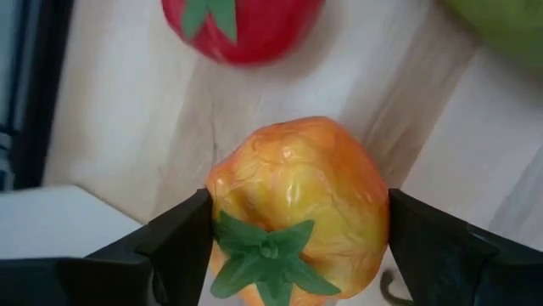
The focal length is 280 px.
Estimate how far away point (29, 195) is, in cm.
16.8
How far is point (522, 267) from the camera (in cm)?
5.2
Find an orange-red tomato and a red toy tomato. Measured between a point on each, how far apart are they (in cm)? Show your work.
Orange-red tomato: pixel (299, 175), depth ~ 9.0 cm
Red toy tomato: pixel (242, 32), depth ~ 10.2 cm
Difference in the image plane ~ 5.6 cm
Depth difference = 10.2 - 9.0 = 1.2 cm
Distance = sqrt(difference in the image plane**2 + depth difference**2) = sqrt(5.6**2 + 1.2**2) = 5.7 cm
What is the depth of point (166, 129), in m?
0.17
